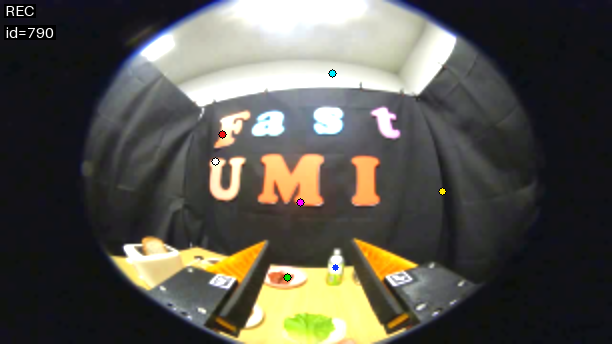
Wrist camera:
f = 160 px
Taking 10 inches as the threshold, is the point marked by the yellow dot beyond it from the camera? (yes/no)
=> Yes
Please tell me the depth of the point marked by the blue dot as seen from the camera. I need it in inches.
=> About 17 inches
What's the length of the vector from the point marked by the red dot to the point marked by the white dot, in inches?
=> About 10 inches
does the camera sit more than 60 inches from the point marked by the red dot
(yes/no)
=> No
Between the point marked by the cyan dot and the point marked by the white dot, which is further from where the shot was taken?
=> The point marked by the cyan dot
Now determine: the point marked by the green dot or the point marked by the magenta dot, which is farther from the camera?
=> The point marked by the magenta dot
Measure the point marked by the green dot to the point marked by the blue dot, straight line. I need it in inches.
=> About 8 inches
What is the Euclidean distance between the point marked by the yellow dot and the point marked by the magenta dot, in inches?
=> About 34 inches
